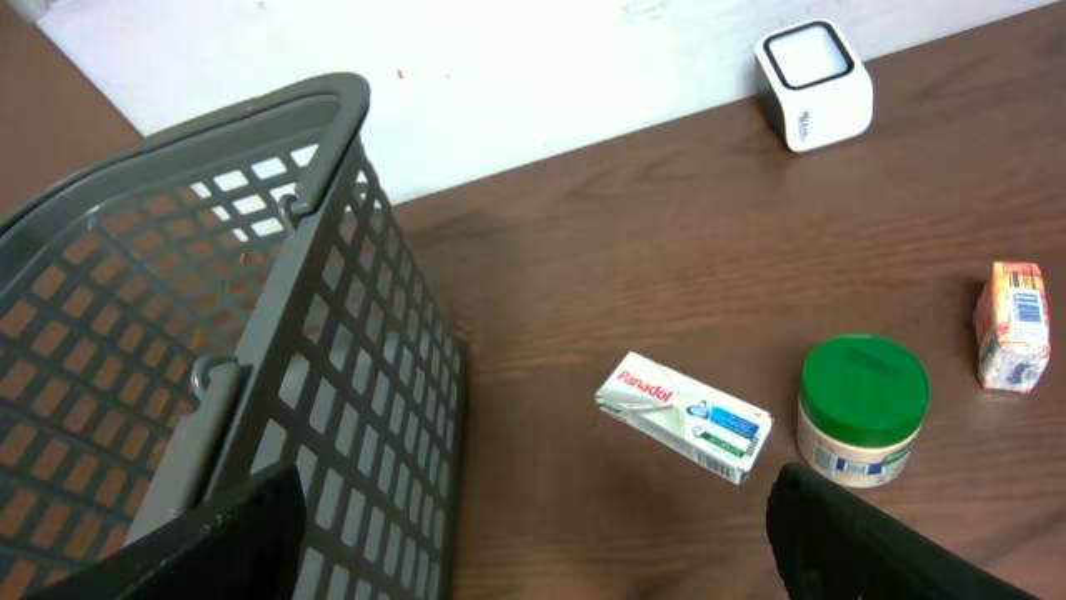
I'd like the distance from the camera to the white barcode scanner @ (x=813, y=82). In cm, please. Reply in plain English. The white barcode scanner @ (x=813, y=82) is at a depth of 55 centimeters.
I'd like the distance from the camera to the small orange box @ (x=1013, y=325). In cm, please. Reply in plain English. The small orange box @ (x=1013, y=325) is at a depth of 34 centimeters.
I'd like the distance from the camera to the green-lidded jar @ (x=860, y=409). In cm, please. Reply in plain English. The green-lidded jar @ (x=860, y=409) is at a depth of 30 centimeters.
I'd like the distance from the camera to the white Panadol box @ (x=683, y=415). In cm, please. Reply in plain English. The white Panadol box @ (x=683, y=415) is at a depth of 39 centimeters.
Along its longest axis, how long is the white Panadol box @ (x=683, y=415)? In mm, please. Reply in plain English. At full length, the white Panadol box @ (x=683, y=415) measures close to 123 millimeters.
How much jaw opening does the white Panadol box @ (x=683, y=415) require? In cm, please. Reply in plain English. The true width of the white Panadol box @ (x=683, y=415) is 5 centimeters.
